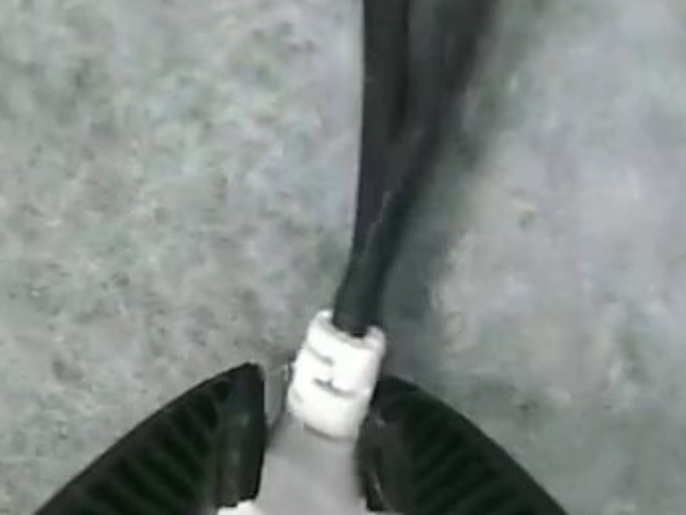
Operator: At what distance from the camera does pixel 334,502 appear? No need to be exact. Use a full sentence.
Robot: The photo places pixel 334,502 at a depth of 0.12 meters.
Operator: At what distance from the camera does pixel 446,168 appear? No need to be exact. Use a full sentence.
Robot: The photo places pixel 446,168 at a depth of 0.11 meters.
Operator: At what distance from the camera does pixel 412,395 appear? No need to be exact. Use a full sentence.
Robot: The photo places pixel 412,395 at a depth of 0.12 meters.
